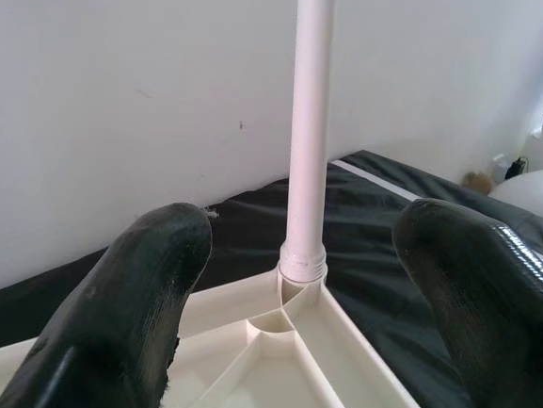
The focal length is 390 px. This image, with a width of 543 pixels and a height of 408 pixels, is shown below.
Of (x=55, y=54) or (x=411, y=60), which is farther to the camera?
(x=411, y=60)

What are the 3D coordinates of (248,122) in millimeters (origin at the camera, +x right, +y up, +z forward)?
(-34, 120, 565)

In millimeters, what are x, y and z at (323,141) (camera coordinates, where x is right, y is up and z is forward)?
(42, 51, 314)

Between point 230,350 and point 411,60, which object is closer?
point 230,350

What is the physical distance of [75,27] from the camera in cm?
38.4

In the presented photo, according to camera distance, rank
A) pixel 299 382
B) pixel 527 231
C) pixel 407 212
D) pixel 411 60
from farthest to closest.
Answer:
pixel 411 60, pixel 527 231, pixel 299 382, pixel 407 212

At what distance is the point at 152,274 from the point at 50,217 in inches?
17.02

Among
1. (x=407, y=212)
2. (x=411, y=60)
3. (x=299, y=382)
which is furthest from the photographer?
(x=411, y=60)

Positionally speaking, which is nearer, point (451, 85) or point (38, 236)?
point (38, 236)

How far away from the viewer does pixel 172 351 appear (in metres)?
0.079

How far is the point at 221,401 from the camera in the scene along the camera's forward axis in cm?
30.8

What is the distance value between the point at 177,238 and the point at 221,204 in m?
0.515

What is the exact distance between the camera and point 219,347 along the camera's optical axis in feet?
1.122

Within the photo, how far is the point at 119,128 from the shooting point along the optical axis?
0.449 metres

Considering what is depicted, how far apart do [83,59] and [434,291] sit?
430 mm

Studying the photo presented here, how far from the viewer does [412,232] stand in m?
0.091

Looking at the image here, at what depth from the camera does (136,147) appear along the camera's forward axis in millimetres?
470

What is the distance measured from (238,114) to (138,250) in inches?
19.63

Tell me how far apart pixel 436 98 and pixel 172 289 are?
0.894 metres

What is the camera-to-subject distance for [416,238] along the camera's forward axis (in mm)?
90

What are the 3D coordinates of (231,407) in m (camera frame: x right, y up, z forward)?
(-0.033, -0.163, 0.306)

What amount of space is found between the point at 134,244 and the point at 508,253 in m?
0.068

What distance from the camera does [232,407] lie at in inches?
12.04
